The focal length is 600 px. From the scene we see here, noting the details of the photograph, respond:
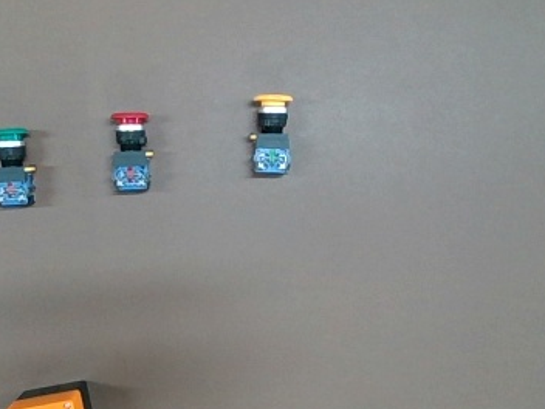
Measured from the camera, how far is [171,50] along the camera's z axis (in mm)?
608

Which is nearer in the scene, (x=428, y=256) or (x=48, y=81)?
(x=48, y=81)

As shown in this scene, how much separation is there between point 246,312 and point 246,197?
0.395 feet

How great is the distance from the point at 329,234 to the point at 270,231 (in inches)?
2.40

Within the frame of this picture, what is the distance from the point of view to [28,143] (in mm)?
598

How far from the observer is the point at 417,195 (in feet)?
2.095

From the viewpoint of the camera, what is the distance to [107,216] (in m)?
0.610

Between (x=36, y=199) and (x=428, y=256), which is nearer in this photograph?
(x=36, y=199)

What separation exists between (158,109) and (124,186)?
0.089 meters

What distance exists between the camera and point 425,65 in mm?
633

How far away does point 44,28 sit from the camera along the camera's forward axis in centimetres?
59.5

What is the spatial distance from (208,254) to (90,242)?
124 millimetres

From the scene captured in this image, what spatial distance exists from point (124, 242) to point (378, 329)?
0.282m

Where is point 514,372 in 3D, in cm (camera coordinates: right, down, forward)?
(25.4, 17.9, 65.7)

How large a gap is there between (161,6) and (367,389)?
1.480 ft

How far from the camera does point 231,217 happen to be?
62.2cm

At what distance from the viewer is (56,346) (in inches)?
24.01

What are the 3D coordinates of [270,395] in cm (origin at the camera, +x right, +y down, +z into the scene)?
(-0.4, 20.4, 63.4)

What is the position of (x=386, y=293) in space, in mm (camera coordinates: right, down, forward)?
(117, 94, 640)

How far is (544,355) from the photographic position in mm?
659
